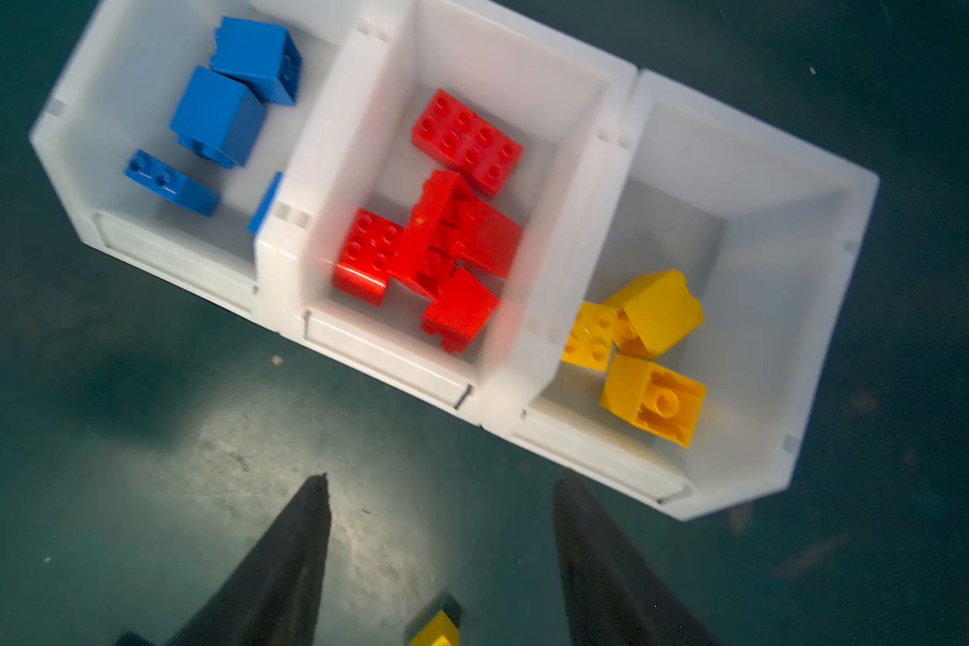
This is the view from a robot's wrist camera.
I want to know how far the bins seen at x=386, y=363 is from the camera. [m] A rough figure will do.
0.21
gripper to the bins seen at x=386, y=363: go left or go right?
left
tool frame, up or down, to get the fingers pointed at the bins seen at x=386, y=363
down
